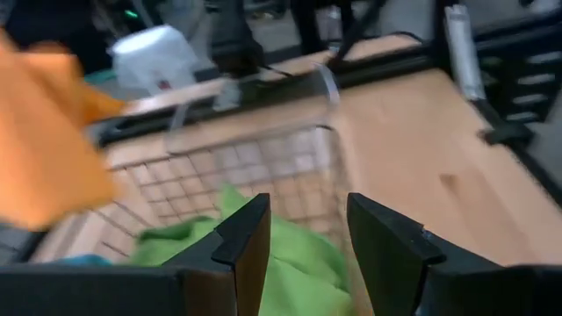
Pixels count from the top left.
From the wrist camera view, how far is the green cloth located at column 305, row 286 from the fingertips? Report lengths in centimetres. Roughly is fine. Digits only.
14

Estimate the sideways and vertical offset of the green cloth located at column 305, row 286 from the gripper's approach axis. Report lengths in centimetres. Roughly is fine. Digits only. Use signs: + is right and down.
1, 11

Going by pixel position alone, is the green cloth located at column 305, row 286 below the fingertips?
yes

